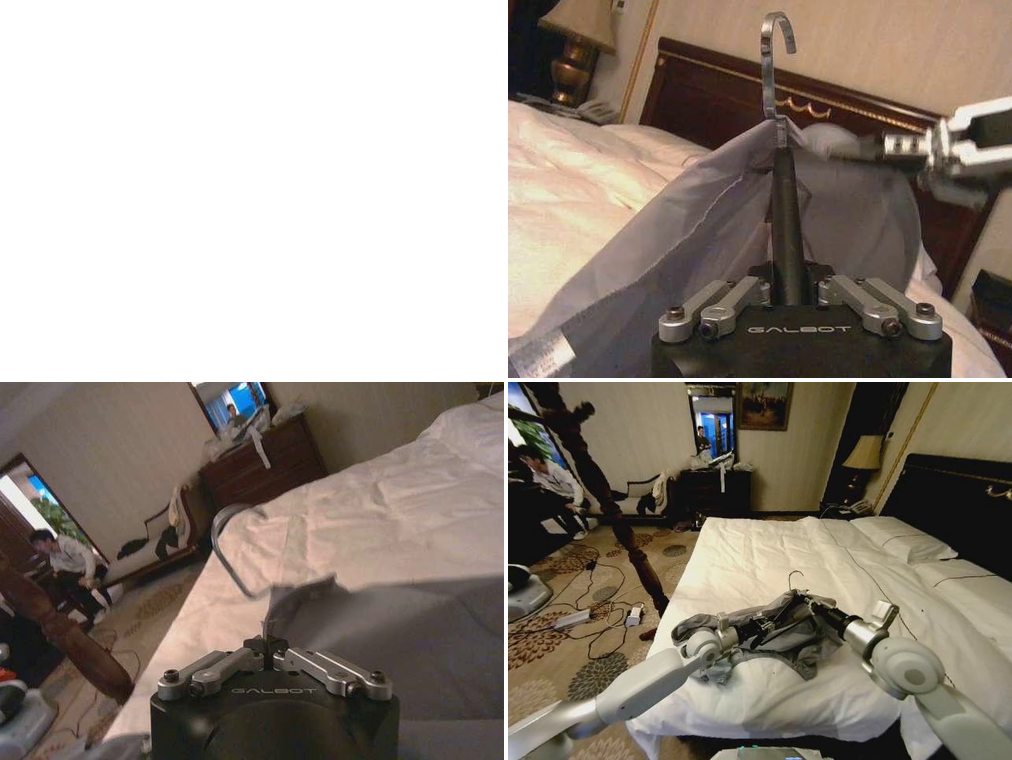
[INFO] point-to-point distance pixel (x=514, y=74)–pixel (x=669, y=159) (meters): 2.3
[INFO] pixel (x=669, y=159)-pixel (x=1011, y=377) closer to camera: pixel (x=1011, y=377)
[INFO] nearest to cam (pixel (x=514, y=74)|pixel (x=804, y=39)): pixel (x=804, y=39)
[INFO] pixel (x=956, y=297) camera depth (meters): 1.6
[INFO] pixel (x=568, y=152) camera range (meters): 1.1
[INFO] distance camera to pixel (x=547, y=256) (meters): 0.6
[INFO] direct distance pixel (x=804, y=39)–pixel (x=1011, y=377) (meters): 1.6
